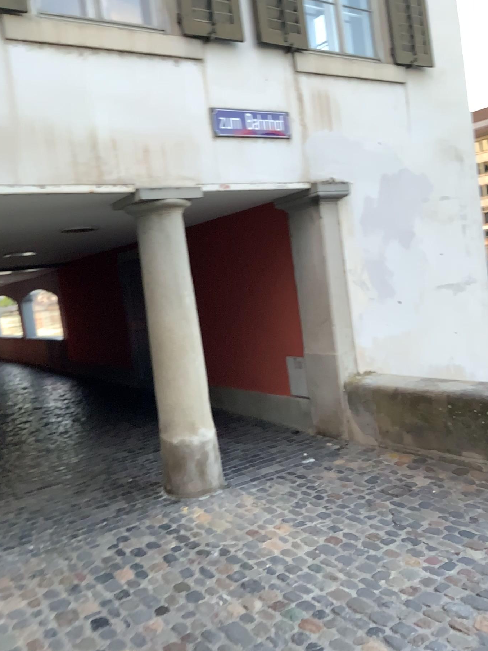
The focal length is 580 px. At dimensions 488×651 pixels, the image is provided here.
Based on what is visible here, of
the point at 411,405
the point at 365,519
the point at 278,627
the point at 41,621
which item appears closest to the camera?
the point at 278,627

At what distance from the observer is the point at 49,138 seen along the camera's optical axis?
3.62 metres

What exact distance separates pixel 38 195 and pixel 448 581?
3.15 meters

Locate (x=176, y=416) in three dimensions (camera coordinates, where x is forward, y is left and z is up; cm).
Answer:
(422, 49, -66)

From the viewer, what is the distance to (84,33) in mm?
3745

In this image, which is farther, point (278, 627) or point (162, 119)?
point (162, 119)

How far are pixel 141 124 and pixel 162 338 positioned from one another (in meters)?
1.50

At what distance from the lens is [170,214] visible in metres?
4.13

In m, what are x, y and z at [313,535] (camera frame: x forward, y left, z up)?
(3.40, -0.41, -1.22)

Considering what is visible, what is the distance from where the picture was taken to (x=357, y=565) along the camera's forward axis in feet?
9.90

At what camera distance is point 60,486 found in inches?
184

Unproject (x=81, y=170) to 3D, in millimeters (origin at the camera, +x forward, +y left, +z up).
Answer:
(3739, 1055, 1005)

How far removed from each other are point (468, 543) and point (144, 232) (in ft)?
9.32

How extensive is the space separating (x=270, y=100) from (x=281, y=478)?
300 cm

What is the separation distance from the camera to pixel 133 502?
4.16 metres

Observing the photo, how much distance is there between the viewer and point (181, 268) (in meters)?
4.19

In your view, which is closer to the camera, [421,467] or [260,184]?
[421,467]

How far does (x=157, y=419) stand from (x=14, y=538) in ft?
3.98

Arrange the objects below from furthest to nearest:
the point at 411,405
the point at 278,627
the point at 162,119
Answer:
the point at 411,405 → the point at 162,119 → the point at 278,627

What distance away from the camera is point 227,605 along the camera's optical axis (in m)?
2.78

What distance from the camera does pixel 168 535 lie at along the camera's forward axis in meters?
3.59

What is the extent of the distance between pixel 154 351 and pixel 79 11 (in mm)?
2332

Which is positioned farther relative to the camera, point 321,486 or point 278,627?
point 321,486
